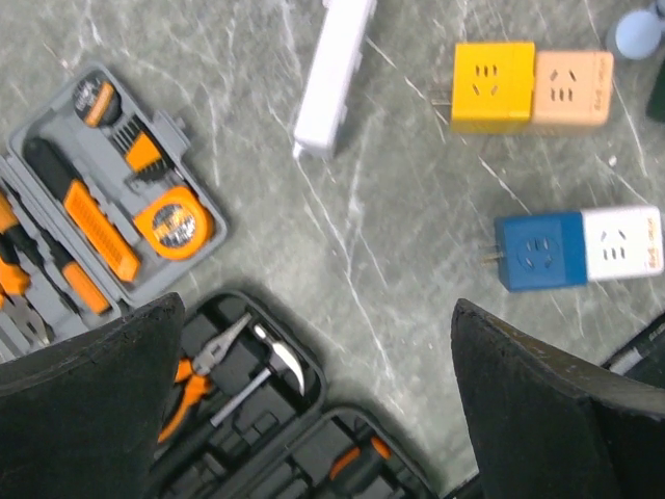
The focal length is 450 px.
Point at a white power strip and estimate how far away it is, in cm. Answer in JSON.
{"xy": [344, 35], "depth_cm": 33.1}
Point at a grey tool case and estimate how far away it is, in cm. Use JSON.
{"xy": [127, 194], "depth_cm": 41.4}
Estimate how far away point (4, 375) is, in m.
0.080
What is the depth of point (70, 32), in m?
0.425
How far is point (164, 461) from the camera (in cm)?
42.1
